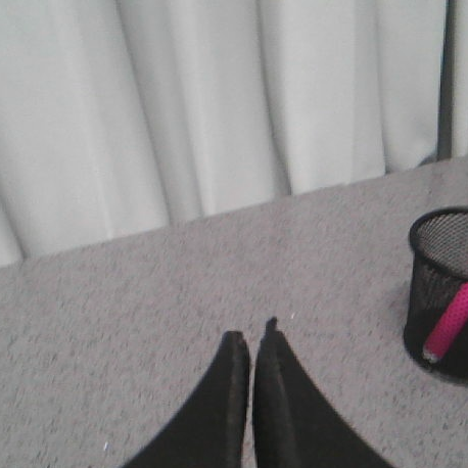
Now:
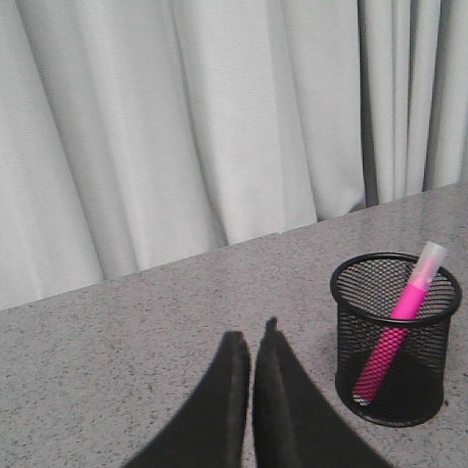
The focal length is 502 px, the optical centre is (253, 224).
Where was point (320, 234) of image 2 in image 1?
[388, 187]
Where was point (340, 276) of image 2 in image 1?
[420, 228]
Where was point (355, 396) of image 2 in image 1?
[424, 353]
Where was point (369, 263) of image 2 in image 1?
[451, 216]
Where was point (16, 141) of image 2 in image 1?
[91, 82]
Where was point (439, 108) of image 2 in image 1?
out of view
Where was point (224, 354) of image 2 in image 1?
on the gripper
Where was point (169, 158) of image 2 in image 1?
[237, 103]
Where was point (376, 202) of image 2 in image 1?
[449, 154]
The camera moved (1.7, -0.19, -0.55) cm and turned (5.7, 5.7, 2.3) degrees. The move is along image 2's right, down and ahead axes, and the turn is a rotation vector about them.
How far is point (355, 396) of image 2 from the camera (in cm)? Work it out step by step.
In image 1: (424, 353)
Lens distortion: small
With the camera's turn undone = (424, 353) rotated by (-5.7, -5.7, -2.3) degrees = (380, 397)
Parallax in x = 380 − 355 = 25 px
Pixels from centre = 380 − 253 = 127 px
Depth = (focal length × move right − pixels from centre × move ahead) ÷ parallax = (502 × 1.7 − 127 × (-0.55)) ÷ 25 = (853.4 − (-69.85)) ÷ 25 = 923.25 ÷ 25 = 36.9 cm
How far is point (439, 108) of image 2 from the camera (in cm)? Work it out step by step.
In image 1: out of view, so can't triangulate
Depth by eye ≈ 73.5 cm
